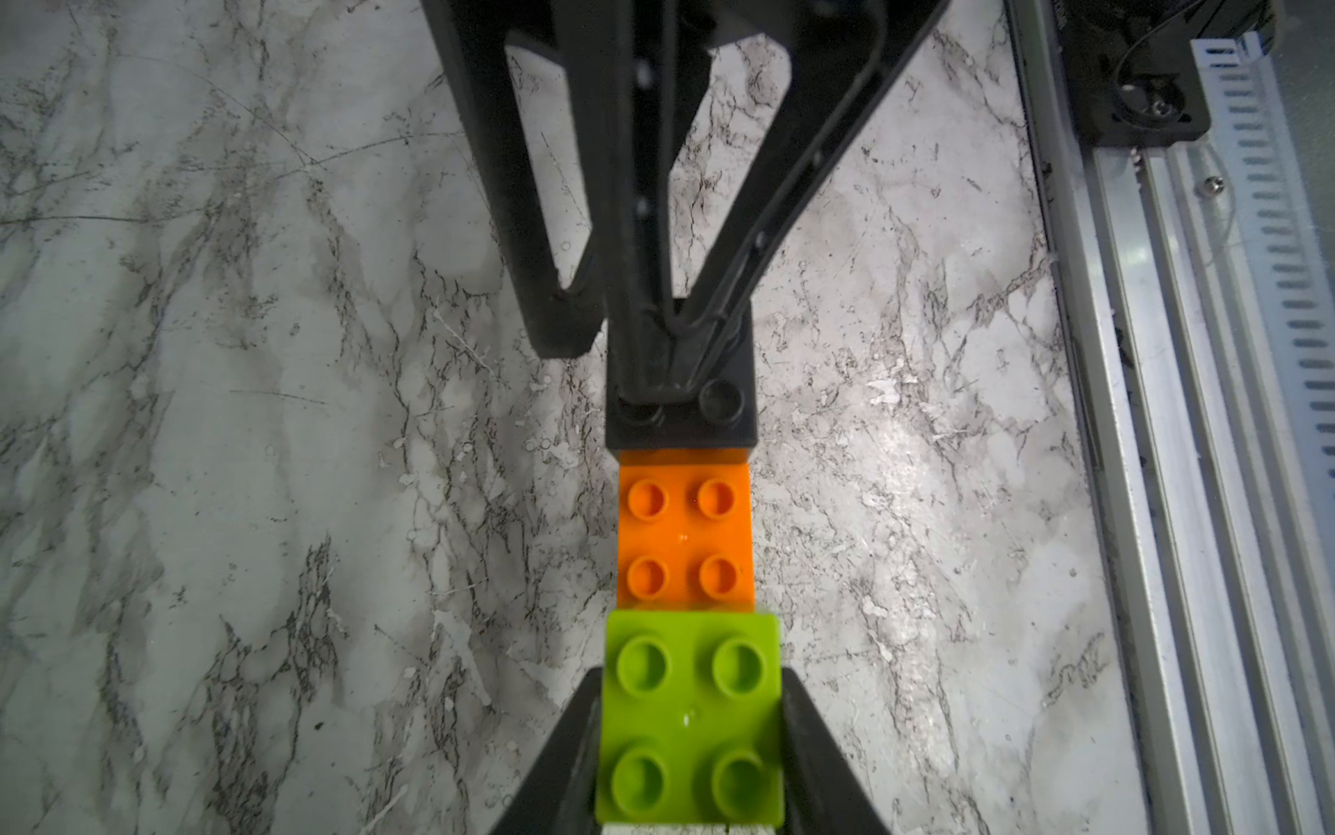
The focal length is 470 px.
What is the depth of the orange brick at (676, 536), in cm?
9.8
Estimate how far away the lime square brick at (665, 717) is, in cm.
8.0
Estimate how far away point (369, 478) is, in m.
0.225
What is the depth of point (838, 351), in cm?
24.5
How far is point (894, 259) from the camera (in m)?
0.258
